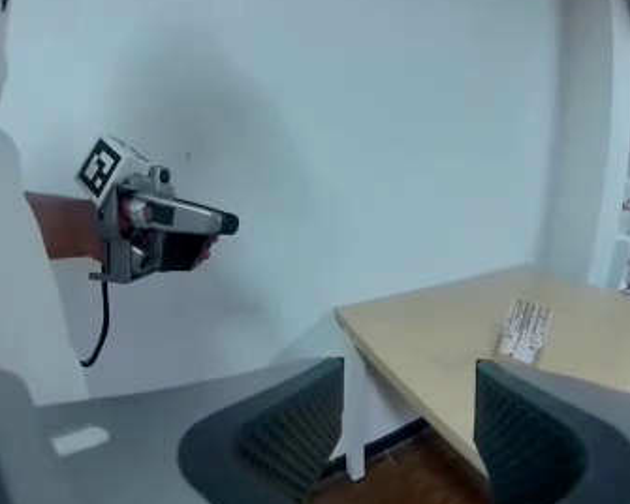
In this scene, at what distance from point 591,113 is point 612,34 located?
45.7 cm

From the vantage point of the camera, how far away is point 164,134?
0.587m

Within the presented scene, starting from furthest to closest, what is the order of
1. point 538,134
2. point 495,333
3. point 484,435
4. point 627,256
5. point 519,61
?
point 627,256 → point 538,134 → point 519,61 → point 495,333 → point 484,435

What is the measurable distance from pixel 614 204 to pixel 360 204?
1.474 metres

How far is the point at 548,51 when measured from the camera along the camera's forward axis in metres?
0.831

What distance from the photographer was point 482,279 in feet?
3.135

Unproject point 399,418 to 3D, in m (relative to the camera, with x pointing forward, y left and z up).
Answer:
(1.014, -0.294, -0.664)

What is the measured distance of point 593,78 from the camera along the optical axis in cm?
80.1

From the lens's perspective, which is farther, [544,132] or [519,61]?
[544,132]

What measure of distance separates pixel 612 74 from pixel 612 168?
0.496 m

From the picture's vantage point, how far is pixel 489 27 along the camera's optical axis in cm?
71.7

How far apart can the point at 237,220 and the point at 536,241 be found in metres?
1.392

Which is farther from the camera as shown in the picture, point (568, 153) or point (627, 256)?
point (627, 256)

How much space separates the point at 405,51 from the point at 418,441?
148.4 centimetres

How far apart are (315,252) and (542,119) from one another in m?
1.185

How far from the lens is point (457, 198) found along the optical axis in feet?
2.832

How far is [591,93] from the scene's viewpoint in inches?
32.81

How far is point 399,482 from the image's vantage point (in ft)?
3.001

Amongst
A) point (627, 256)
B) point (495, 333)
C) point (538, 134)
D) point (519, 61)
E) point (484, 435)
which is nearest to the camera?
point (484, 435)

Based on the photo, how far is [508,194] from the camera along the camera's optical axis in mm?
953

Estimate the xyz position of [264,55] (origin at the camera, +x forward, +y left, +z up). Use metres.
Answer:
(0.593, 0.143, 0.445)

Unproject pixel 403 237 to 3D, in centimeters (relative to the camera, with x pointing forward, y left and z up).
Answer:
(83.0, -26.4, 4.1)

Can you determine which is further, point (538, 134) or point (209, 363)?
point (538, 134)
